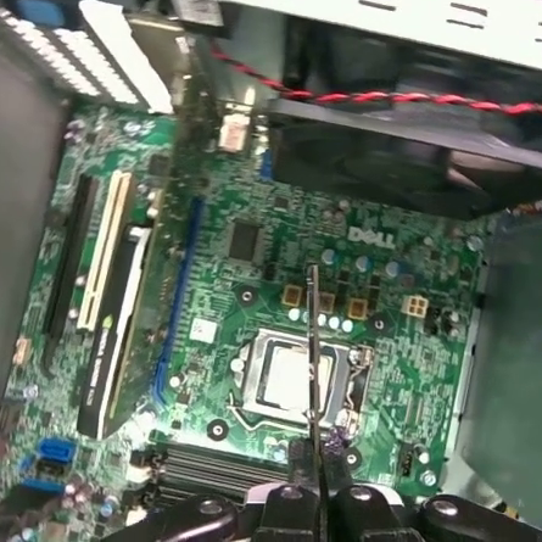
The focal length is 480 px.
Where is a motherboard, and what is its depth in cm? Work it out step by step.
Pixel: (156, 389)
Endpoints: (28, 295), (456, 415)
Span in pixels = sqrt((456 - 28)^2 + (415 - 295)^2) = 445 px
Physical span ≈ 24.8 cm
Distance from the camera = focal length * physical span / span in pixels = 480 * 24.8 / 445 = 26.8 cm
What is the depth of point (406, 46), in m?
0.127
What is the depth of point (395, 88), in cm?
13.0
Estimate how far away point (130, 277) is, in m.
0.199
